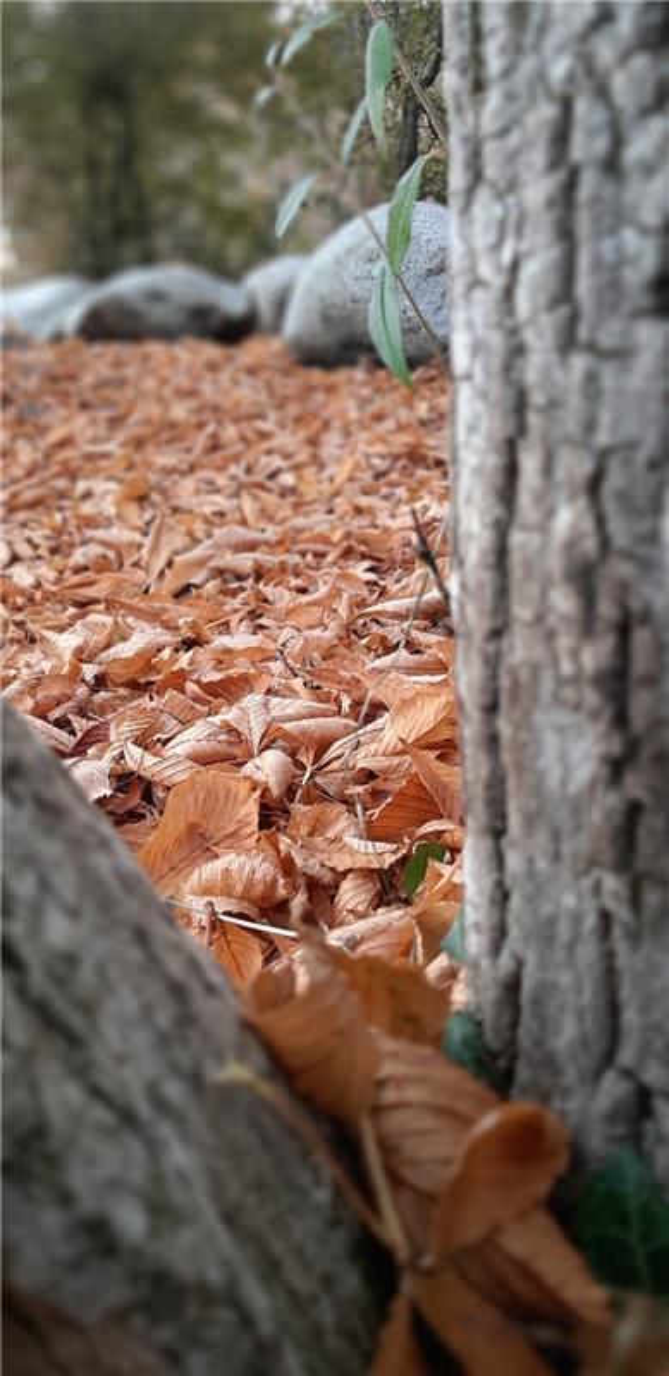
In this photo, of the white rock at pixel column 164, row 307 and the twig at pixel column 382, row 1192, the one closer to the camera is the twig.
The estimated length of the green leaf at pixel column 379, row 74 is 60 mm.
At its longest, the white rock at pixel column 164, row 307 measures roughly 410 mm.
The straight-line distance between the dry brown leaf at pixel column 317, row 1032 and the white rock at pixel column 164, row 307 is 3664 mm.
